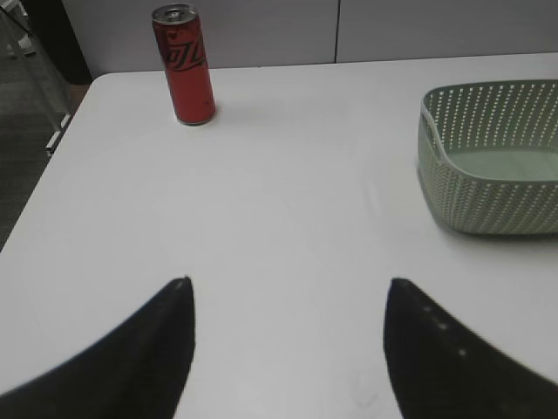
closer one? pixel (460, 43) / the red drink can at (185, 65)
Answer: red drink can at (185, 65)
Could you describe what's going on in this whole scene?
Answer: A mostly empty white table holds a red can near its back edge and an empty greyish-green basket on the right. Two dark, blurry gripper fingers reach in from the bottom of the view. Behind the table is a plain grey surface, with something dark off to the left.
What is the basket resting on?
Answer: The basket is resting on the white tabletop.
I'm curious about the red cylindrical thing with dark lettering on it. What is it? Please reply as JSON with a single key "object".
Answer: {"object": "drink can"}
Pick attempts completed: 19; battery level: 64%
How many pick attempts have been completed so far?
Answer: 19 pick attempts
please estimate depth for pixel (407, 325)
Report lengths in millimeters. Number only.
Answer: 99
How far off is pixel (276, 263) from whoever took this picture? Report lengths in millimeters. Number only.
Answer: 424
